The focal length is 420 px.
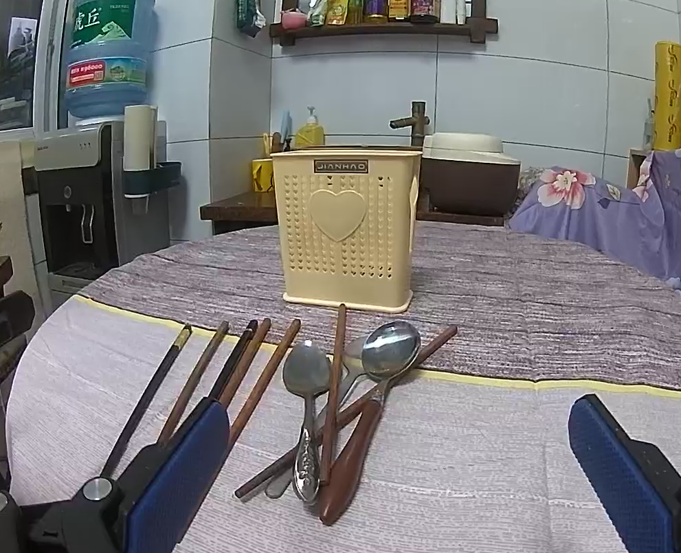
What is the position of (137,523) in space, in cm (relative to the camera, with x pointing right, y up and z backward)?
(-3.8, -4.4, -6.1)

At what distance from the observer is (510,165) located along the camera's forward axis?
34.27 inches

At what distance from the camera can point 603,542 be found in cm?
14.0

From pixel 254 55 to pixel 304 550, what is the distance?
143.6 centimetres

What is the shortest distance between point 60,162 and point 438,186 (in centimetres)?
100.1

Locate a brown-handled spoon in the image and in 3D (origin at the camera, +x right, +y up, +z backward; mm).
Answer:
(389, 352), at (34, -53, -294)

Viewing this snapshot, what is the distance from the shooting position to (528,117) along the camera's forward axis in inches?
48.41

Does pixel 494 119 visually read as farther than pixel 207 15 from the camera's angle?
Yes

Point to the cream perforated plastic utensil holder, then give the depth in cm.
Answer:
[345, 234], 40.4 cm

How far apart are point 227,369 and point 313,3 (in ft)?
4.80

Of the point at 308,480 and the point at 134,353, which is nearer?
the point at 308,480

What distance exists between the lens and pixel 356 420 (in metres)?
0.26

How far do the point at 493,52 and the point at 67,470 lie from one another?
1470 millimetres

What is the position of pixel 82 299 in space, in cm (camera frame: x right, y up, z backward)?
(-32.8, -2.7, -46.1)

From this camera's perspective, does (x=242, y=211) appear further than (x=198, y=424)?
Yes

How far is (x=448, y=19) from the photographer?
1.13 m

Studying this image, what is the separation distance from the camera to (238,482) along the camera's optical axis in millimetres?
206

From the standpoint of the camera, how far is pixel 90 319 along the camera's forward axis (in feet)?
1.34

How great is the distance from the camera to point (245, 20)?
43.31 inches
